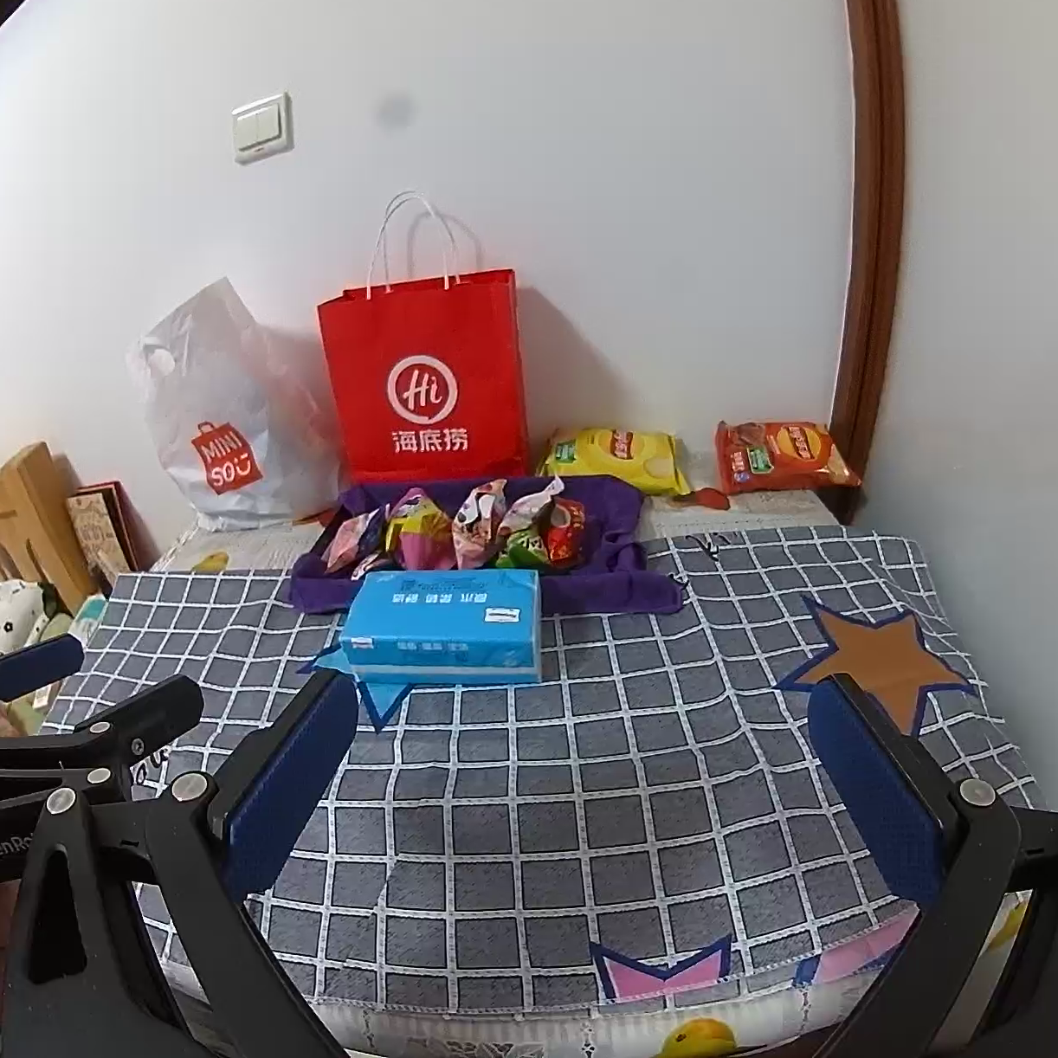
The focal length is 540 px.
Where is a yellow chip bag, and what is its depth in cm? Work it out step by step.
Pixel: (638, 458)
Opposite edges: (547, 454), (677, 465)
Size in the image = √((677 − 547)² + (465 − 454)²) = 130 px
Real size ≈ 16.6 cm
Depth = focal length × real size ÷ size in the image = 540 × 16.6 ÷ 130 = 69.0 cm
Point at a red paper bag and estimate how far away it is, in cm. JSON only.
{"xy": [422, 356], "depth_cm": 56.2}
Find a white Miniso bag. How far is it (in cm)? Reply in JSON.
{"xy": [243, 446], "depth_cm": 55.7}
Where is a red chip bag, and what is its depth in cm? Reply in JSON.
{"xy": [758, 454], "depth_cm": 68.4}
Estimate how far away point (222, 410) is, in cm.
51.8
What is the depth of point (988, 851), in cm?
4.8
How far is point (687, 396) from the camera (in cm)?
72.2
